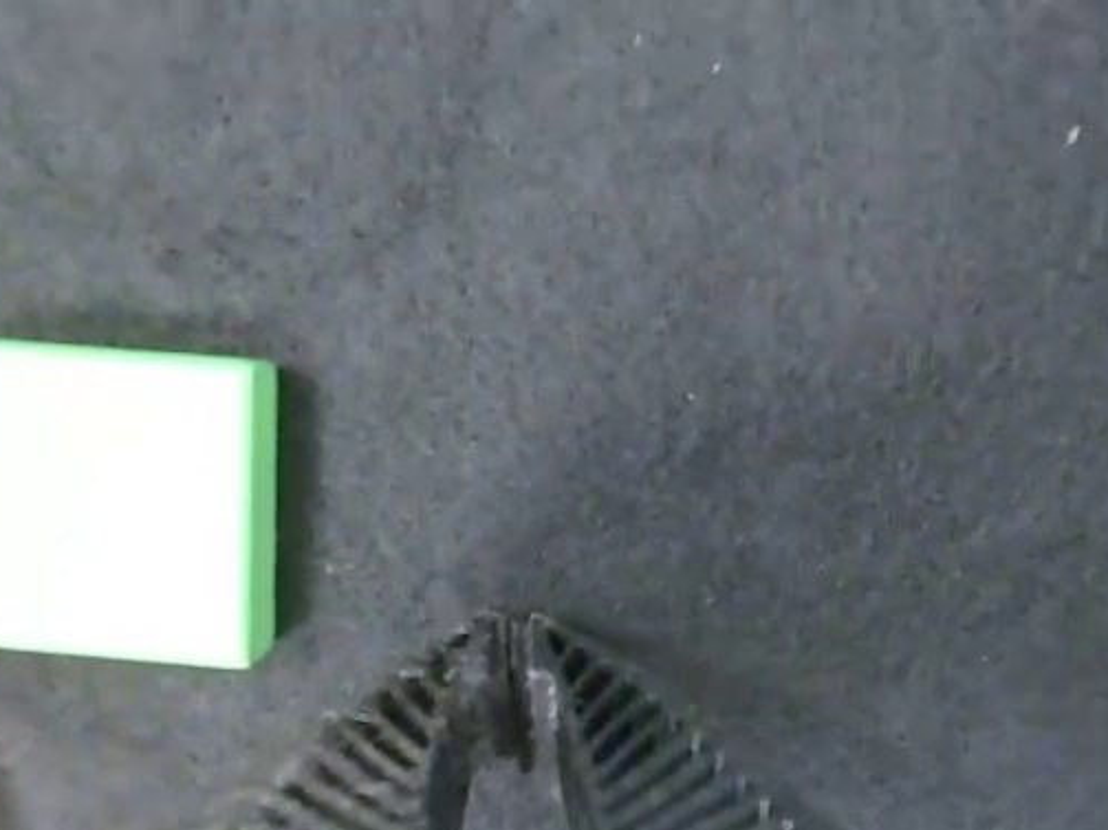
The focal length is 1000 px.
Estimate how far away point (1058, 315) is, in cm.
11.4
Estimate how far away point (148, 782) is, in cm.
13.2
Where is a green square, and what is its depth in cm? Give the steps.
Position in the image: (106, 503)
Edges: (107, 348), (107, 659)
Span in the image = 659 - 348 = 311 px
Actual span ≈ 3.6 cm
Distance = focal length · actual span / span in the image = 1000 · 3.6 / 311 = 11.6 cm
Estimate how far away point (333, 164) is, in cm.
11.5
